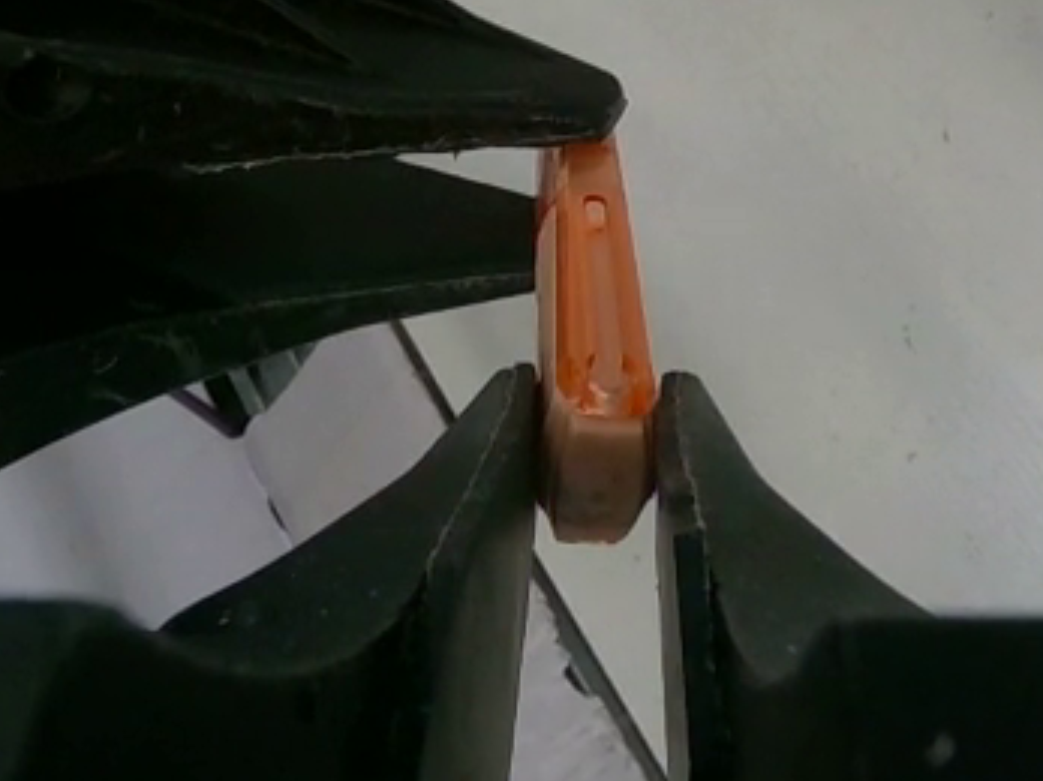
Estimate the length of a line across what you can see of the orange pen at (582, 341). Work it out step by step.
True size ≈ 1.2 cm
Opposite edges: (542, 342), (648, 340)
Size in the image = √((648 - 542)² + (342 - 340)²) = 106 px
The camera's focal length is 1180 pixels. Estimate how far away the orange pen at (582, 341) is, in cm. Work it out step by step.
Distance = focal length · true size / size in the image = 1180 · 1.2 / 106 = 13.4 cm
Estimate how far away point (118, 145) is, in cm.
14.9
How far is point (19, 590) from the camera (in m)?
0.633
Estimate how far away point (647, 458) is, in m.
0.130
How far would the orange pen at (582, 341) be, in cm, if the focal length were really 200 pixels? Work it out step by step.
Distance = focal length · true size / size in the image = 200 · 1.2 / 106 = 2.3 cm
